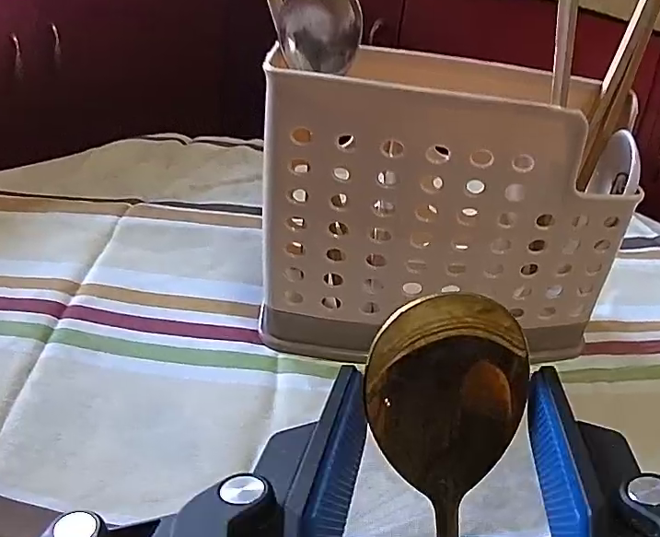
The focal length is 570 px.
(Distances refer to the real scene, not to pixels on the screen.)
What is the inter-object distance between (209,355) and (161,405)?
4.1 cm

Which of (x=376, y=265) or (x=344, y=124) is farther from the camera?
(x=376, y=265)

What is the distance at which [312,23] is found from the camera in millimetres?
233

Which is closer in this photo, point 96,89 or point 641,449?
point 641,449

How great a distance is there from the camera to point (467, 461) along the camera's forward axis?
0.367ft

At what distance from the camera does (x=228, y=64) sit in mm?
988

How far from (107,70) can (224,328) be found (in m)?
0.643

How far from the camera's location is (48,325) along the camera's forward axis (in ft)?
0.964

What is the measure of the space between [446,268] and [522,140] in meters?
0.072

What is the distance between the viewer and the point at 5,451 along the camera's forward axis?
22.3 cm

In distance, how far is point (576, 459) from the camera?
8.0cm

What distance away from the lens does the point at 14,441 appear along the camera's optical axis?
0.228 metres

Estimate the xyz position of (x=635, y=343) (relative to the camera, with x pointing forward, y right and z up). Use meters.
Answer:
(0.311, 0.186, -0.048)

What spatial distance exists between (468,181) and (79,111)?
0.718 meters

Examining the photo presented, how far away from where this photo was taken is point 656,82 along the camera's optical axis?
0.564 m

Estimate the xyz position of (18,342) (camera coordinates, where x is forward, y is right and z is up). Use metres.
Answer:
(0.280, -0.175, -0.041)

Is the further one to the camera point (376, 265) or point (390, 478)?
point (376, 265)
